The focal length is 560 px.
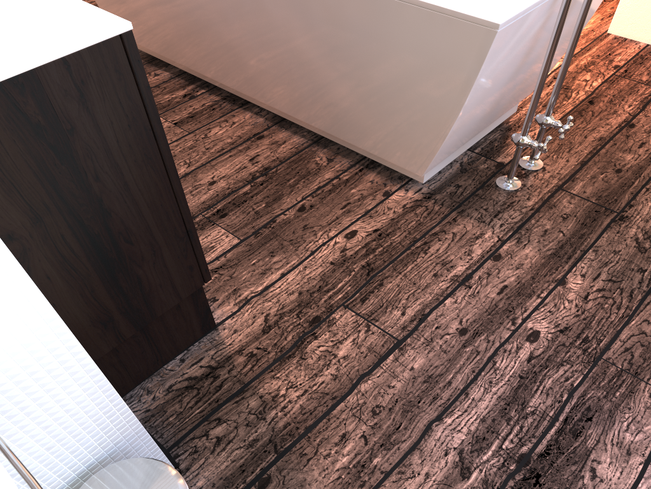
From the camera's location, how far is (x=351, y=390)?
1.45 m

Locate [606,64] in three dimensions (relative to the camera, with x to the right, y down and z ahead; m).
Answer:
(1.27, -0.92, 2.56)

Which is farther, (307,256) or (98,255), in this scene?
(307,256)

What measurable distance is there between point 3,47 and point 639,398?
5.03 feet

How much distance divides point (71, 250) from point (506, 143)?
1.67m

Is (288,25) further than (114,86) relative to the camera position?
Yes

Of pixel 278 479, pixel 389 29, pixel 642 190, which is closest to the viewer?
pixel 278 479

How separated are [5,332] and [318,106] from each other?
147 cm

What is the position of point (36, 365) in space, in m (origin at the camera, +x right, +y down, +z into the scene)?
(-0.41, 0.14, 0.80)

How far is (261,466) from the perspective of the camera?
4.35 feet

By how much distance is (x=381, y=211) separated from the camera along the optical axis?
1901mm

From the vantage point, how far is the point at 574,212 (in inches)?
73.8

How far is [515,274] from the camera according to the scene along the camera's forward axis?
169 centimetres

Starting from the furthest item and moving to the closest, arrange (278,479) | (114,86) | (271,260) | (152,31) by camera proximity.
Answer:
(152,31) → (271,260) → (278,479) → (114,86)

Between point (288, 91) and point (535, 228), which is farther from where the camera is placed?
point (288, 91)

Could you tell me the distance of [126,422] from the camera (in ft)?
3.48

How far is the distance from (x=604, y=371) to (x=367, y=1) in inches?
46.1

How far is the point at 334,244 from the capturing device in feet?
5.89

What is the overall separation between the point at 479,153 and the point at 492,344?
0.87 meters

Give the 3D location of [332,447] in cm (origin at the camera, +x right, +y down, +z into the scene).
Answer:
(2, 43, 135)

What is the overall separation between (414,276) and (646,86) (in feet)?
5.07

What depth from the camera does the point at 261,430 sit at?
1382 millimetres

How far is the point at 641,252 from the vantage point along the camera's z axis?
5.71 feet
